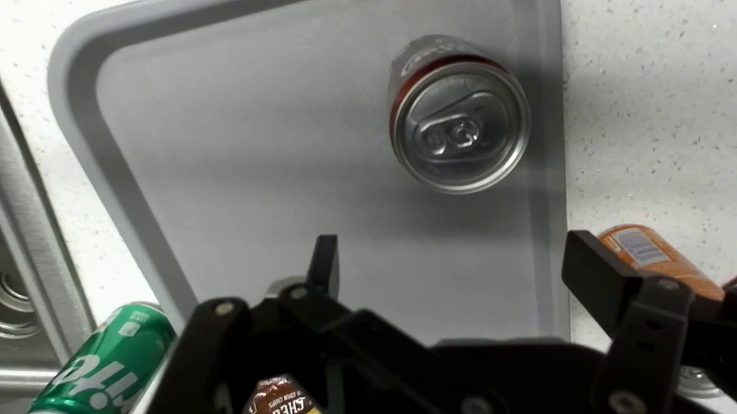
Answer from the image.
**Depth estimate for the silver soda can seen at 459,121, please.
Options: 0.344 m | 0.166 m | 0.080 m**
0.166 m

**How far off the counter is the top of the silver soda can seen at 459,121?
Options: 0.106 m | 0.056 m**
0.106 m

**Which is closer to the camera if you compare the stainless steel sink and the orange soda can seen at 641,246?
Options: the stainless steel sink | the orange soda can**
the orange soda can

